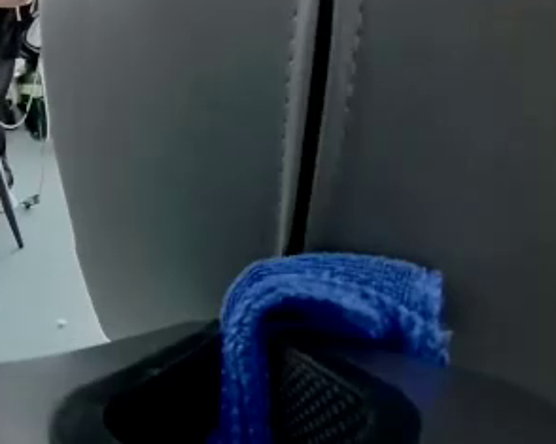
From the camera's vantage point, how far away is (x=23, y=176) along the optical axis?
1590mm

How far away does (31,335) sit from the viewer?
66.1cm

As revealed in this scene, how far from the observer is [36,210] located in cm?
128.2

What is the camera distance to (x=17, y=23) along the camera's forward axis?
754mm

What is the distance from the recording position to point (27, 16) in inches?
30.42
